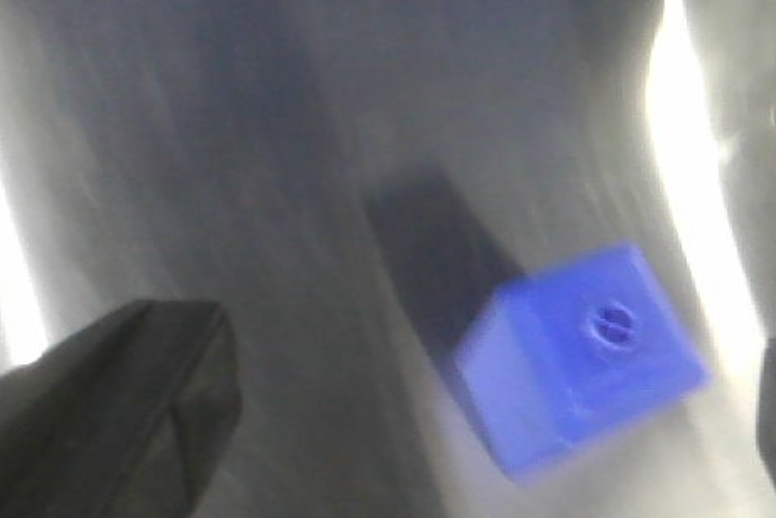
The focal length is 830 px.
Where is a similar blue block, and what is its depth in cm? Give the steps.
Position in the image: (577, 348)
Edge pixels: (532, 275), (608, 431)
Size in pixels = sqrt((608 - 532)**2 + (431 - 275)**2) = 174 px
Physical size ~ 4.4 cm
Depth = focal length * physical size / size in pixels = 830 * 4.4 / 174 = 21.0 cm
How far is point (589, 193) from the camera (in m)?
0.312
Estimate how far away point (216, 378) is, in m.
0.105
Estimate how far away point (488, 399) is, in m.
0.248
